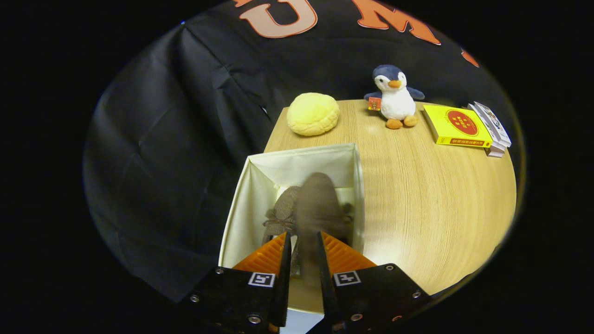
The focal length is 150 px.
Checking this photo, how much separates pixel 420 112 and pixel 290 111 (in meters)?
0.47

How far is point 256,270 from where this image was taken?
0.249ft

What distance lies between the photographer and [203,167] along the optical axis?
0.53m

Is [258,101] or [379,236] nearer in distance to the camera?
[379,236]

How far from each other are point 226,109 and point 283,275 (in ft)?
2.64

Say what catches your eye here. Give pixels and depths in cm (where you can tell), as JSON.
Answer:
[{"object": "yellow book", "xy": [457, 126]}, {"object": "open cream fabric storage box", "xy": [260, 185], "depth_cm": 30.6}, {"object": "plush penguin", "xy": [394, 97], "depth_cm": 32.3}, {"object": "round wooden table", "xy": [441, 208]}, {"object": "brown suede shoe", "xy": [318, 204]}, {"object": "yellow bun-shaped cushion", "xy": [313, 113], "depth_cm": 38.9}]

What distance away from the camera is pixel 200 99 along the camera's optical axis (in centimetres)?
48.4

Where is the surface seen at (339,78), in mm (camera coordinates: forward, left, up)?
(542, -168, 485)

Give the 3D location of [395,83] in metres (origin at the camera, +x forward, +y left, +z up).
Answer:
(0.271, -0.242, 0.268)

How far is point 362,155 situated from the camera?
38.8 cm

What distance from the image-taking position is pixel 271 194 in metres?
0.34

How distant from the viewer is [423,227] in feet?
0.77

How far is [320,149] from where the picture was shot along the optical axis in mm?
228

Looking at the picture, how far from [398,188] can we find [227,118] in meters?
0.80

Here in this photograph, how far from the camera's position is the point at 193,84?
41.5cm

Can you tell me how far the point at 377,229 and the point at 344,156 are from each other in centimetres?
20.0
